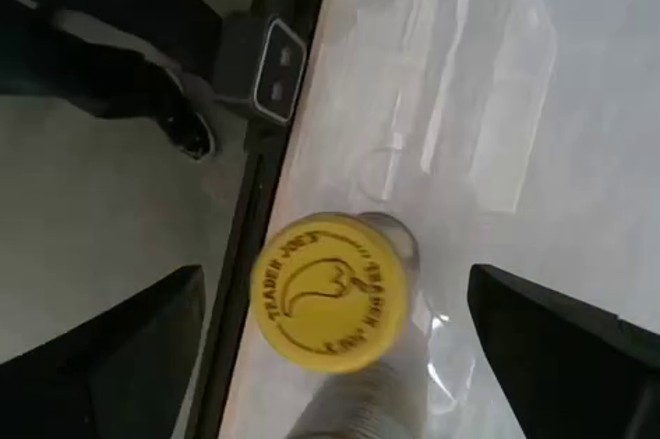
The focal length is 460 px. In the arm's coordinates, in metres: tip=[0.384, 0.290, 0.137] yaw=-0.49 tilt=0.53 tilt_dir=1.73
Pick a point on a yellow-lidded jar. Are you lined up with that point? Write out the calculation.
Yellow-lidded jar: pixel (330, 293)
Where the gripper would land: (361, 275)
Gap right in the image ~ -0.010 m
Gap up in the image ~ -0.005 m
Image right, in the arm's axes = (cos(yaw), sin(yaw)) = (cos(-0.49), sin(-0.49)) = (0.882, -0.471)
Image up, in the arm's axes = (-sin(yaw), cos(yaw)) = (0.471, 0.882)
Move = gap right * image right + gap up * image up = -0.010 * (0.882, -0.471) + (-0.005) * (0.471, 0.882) = (-0.011, 0.000) m
Target = tip + move = (0.384, 0.290) + (-0.011, 0.000) = (0.373, 0.290) m
Length of the move = sqrt((-0.011)**2 + 0.000**2) = 0.011 m
Lined up (within 0.02 m)? 0.011 < 0.02, so yes
